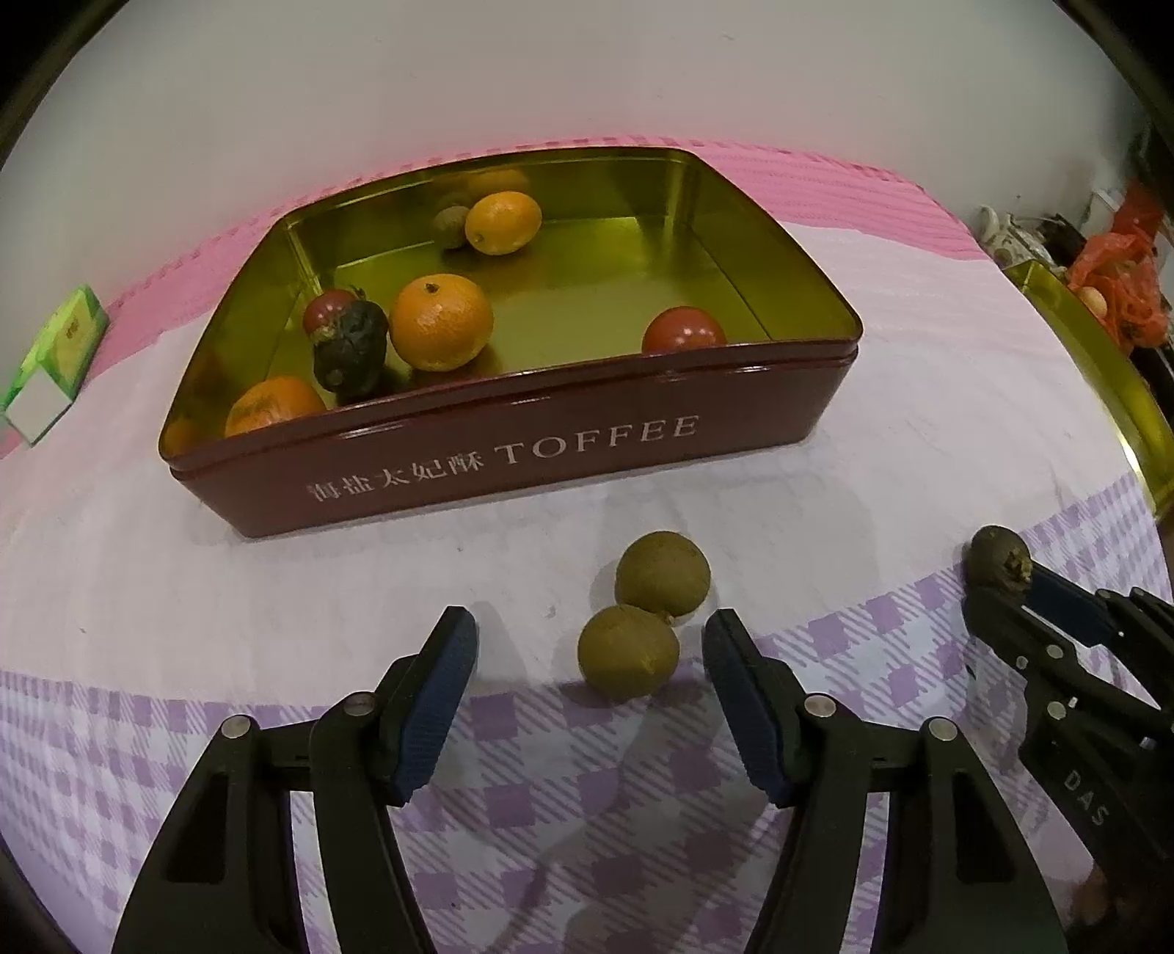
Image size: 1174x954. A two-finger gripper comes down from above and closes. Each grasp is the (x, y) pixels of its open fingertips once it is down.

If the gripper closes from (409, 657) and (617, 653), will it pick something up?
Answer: No

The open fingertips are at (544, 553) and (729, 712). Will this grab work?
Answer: Yes

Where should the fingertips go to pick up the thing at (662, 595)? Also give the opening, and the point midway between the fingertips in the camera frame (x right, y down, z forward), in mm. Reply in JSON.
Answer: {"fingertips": [[572, 563], [715, 679]], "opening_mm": 52, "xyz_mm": [15, 34, 120]}

